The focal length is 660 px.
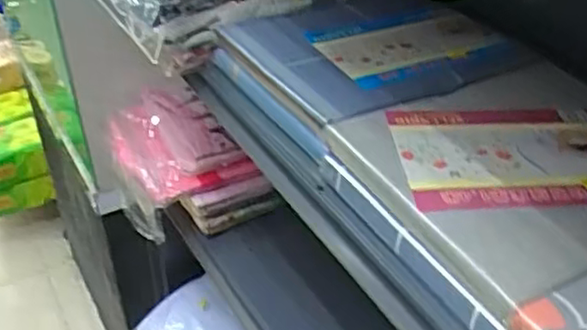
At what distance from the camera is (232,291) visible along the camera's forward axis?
1057 mm

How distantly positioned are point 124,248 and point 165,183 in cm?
47.7

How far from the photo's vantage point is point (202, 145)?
111.5 centimetres

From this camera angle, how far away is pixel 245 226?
3.481 ft

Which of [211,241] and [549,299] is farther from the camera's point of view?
[211,241]

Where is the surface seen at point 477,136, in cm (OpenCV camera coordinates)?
(16.4, -2.5, 57.6)

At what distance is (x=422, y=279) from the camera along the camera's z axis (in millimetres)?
512

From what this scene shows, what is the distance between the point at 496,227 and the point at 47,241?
7.175ft

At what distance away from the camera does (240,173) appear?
41.65 inches

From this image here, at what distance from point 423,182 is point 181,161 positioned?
602 mm

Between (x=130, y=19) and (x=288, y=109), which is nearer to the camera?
(x=288, y=109)

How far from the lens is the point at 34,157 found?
2262 millimetres

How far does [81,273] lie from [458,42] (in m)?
1.827

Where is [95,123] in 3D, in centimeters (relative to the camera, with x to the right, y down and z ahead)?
(-35.5, -7.6, 126.0)

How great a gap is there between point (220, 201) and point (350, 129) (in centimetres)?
50.3

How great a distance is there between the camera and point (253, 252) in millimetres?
1059

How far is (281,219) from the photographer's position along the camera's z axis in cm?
102.8

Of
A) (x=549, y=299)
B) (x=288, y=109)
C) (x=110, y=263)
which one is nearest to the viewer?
(x=549, y=299)

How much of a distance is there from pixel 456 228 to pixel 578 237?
9.4cm

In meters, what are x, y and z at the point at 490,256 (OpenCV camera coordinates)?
(0.139, 0.065, 0.457)

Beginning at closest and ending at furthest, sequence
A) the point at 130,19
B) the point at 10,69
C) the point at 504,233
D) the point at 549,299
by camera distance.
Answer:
the point at 549,299 < the point at 504,233 < the point at 130,19 < the point at 10,69

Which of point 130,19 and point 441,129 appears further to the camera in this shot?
point 130,19

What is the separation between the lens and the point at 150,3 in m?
0.760
